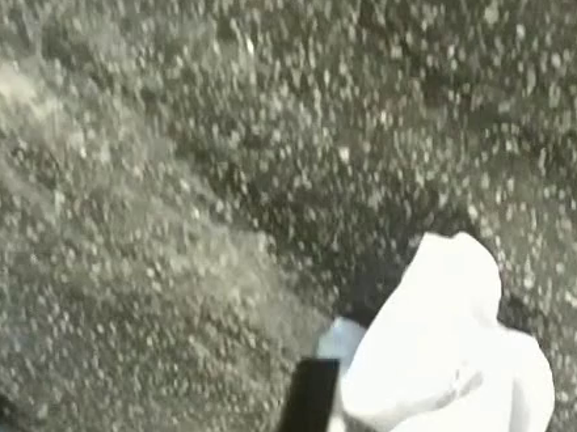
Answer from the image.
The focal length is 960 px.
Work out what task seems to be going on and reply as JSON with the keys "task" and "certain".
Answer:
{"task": "possibly picking up or moving a crumpled white item outdoors", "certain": false}
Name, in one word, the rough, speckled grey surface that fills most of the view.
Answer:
Pavement
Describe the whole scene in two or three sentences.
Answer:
The camera looks down at a rough, speckled grey surface that resembles asphalt, with lighter and darker patches across it. At the lower right is a bright white, crumpled item that could be a bag, cloth or paper, with a dark bar-like part and a small pale blue patch beside it. The picture is somewhat blurry.
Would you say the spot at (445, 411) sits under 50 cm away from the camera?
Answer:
yes
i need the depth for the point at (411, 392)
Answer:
roughly 31.7 cm
